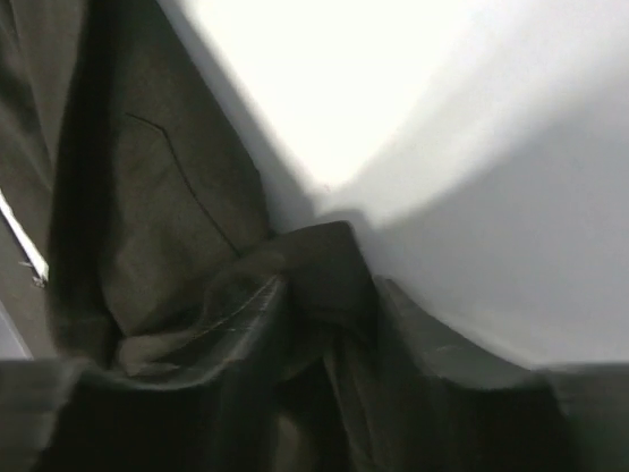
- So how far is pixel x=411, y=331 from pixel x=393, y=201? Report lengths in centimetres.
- 5.2 cm
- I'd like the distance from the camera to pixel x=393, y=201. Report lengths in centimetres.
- 13.8 cm
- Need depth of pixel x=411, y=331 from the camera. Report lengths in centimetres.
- 9.8 cm
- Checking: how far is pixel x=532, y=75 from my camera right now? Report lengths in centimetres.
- 10.4 cm
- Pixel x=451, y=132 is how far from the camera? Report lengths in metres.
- 0.120 m
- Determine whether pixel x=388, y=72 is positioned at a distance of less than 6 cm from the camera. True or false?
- false
